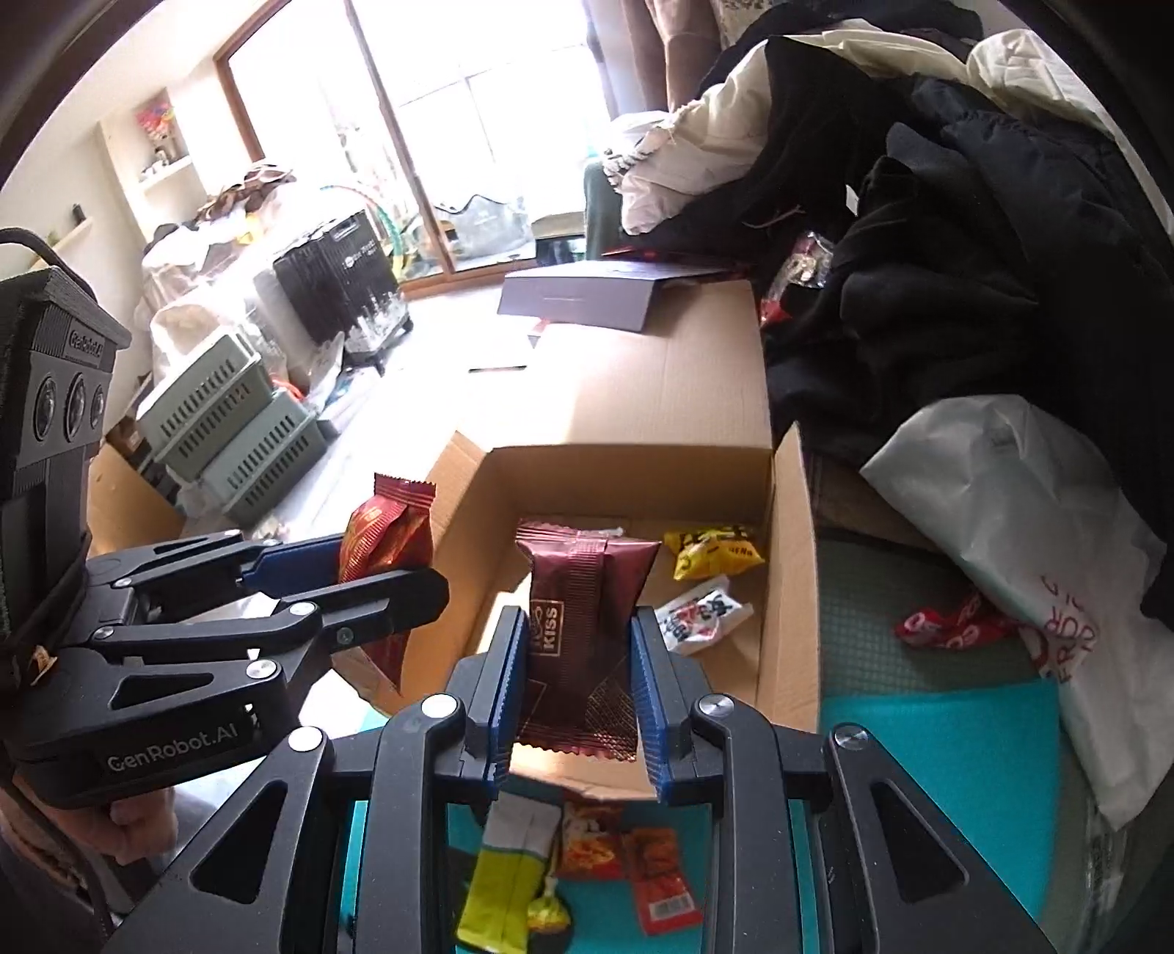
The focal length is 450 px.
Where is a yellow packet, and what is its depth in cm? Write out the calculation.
Location: (712, 549)
Endpoints: (711, 527), (715, 576)
Size in the image = √((715 - 711)² + (576 - 527)²) = 49 px
Real size ≈ 3.5 cm
Distance = focal length · real size / size in the image = 450 · 3.5 / 49 = 32.1 cm
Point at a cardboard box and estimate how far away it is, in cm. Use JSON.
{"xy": [797, 558], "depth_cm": 22.2}
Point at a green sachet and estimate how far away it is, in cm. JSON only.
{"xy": [507, 874], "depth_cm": 22.0}
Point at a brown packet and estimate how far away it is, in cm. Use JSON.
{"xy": [580, 624], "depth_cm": 11.4}
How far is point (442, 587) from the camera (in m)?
0.132
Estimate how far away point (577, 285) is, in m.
0.453
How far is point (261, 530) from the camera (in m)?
1.154
